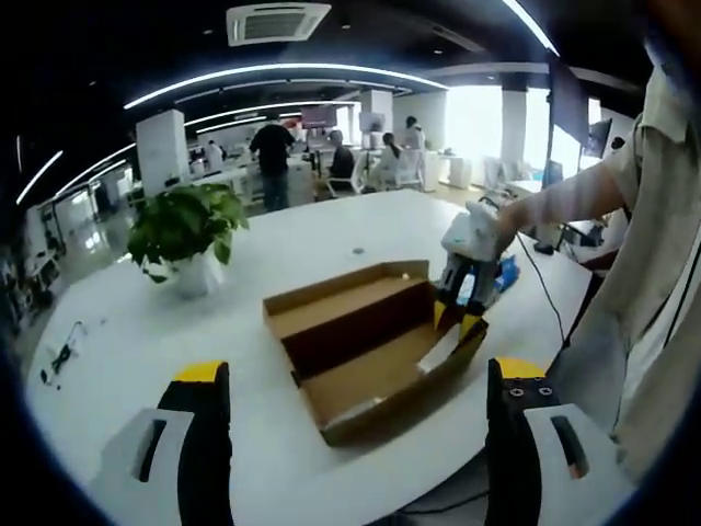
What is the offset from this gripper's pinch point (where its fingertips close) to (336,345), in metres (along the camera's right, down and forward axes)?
(-0.035, 0.092, 0.245)

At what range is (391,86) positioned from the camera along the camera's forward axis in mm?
4871

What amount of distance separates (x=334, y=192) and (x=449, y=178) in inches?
131.30

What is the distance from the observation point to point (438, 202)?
1182 mm

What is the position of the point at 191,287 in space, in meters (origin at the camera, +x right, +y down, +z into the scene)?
(-0.459, 0.073, 0.508)

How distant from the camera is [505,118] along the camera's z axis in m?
3.575

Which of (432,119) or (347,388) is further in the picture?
(432,119)

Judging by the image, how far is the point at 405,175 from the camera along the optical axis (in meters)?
3.104

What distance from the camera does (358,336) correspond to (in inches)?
15.30

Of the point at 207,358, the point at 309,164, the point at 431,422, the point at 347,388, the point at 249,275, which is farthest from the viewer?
the point at 309,164

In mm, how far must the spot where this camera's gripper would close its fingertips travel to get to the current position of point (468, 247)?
226

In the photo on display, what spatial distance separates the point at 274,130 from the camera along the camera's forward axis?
2333mm

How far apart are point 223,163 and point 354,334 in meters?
5.780

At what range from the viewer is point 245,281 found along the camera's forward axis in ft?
1.934

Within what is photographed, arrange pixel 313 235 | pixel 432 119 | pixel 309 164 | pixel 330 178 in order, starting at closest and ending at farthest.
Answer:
pixel 313 235
pixel 330 178
pixel 309 164
pixel 432 119

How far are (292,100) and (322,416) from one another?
732.9 centimetres

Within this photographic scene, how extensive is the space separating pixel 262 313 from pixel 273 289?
0.313ft

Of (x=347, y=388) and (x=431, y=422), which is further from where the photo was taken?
(x=347, y=388)

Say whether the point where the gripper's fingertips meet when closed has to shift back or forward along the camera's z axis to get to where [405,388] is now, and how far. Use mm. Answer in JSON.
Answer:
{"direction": "forward", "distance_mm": 119}

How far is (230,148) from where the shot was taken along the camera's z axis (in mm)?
5136

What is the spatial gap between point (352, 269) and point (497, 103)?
18.100 feet

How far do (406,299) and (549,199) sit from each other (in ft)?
1.059

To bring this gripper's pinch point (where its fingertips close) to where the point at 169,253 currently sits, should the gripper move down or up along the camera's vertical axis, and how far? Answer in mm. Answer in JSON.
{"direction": "up", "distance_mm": 66}

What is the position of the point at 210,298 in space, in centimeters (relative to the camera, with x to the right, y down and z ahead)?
(-39.4, 10.0, 51.9)

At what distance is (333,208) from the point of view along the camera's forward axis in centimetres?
109.2

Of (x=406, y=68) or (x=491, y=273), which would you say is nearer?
(x=491, y=273)

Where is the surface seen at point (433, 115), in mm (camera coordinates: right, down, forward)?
(1967, -3863, 5065)
